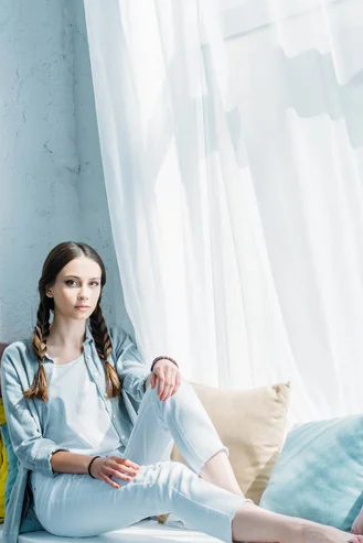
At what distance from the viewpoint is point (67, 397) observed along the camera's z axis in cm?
273

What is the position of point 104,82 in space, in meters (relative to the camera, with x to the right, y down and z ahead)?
(-0.27, -0.67, 3.19)

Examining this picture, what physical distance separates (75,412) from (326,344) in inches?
31.5

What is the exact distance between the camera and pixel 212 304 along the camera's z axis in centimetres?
285

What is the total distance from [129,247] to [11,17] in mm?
1047

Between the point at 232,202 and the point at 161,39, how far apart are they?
0.69 meters

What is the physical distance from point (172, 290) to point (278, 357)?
55cm

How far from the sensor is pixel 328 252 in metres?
2.39

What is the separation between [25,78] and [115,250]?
0.75 m

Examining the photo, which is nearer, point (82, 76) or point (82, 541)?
point (82, 541)

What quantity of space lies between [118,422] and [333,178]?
39.9 inches

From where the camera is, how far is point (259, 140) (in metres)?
2.59

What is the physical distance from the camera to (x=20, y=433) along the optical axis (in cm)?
262

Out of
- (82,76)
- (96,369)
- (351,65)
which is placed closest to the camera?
(351,65)

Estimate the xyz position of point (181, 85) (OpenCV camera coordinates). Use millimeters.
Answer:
(0, -602, 2899)

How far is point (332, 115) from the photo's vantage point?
235 cm

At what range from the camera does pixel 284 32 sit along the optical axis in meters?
2.48

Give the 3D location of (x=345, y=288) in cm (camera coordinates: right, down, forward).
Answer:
(43, 4, 235)

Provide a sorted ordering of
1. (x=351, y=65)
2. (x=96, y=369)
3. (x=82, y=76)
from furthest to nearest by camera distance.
1. (x=82, y=76)
2. (x=96, y=369)
3. (x=351, y=65)

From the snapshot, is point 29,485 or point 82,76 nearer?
point 29,485

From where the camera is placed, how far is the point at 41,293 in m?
2.87

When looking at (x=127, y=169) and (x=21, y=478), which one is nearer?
(x=21, y=478)

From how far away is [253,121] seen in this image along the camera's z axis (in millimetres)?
2610
